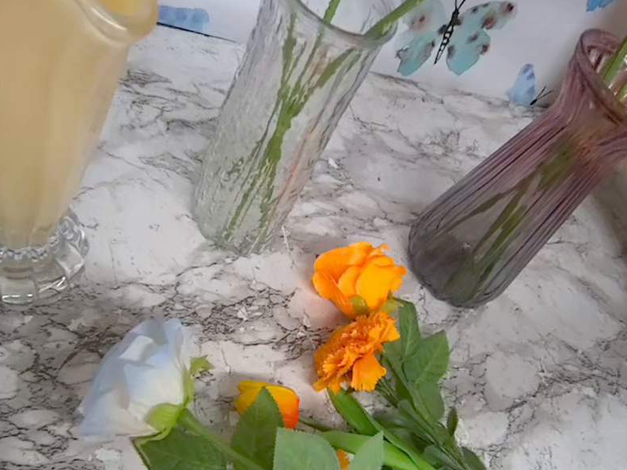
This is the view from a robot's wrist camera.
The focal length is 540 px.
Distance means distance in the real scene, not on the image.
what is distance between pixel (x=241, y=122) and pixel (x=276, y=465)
20.4 cm.

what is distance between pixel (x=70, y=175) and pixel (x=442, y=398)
32.9 cm.

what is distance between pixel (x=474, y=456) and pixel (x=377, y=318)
13.1 cm.

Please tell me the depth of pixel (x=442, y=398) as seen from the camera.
44.6 cm.

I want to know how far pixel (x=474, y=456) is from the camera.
40.7 cm.

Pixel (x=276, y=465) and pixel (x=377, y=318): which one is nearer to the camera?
Pixel (x=276, y=465).

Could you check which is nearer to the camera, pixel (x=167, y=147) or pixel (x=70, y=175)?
Pixel (x=70, y=175).

